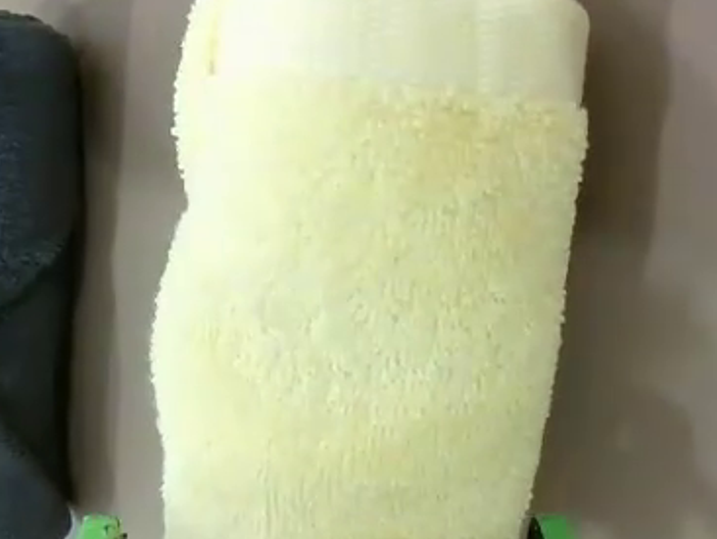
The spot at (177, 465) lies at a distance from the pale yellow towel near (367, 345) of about 5 centimetres.
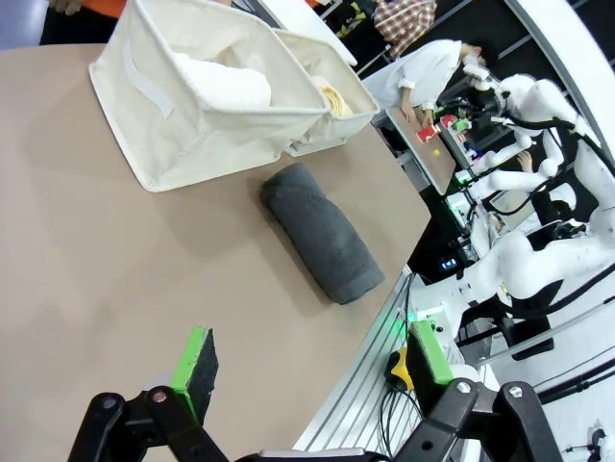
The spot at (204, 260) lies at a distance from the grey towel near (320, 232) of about 16 centimetres.
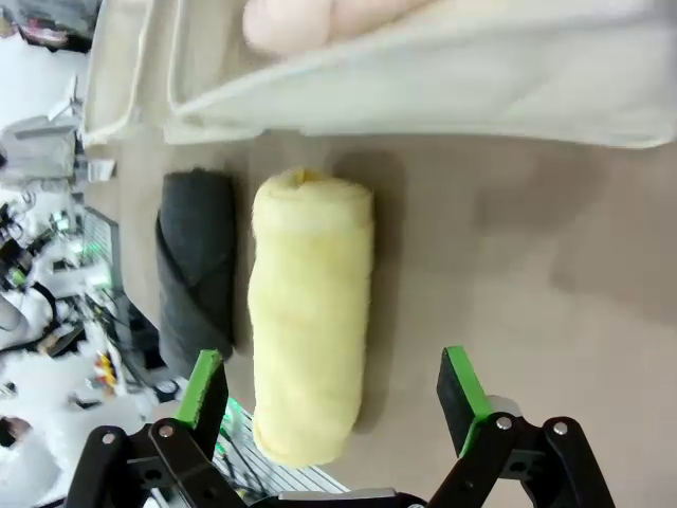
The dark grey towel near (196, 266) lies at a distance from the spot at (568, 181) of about 32 centimetres.
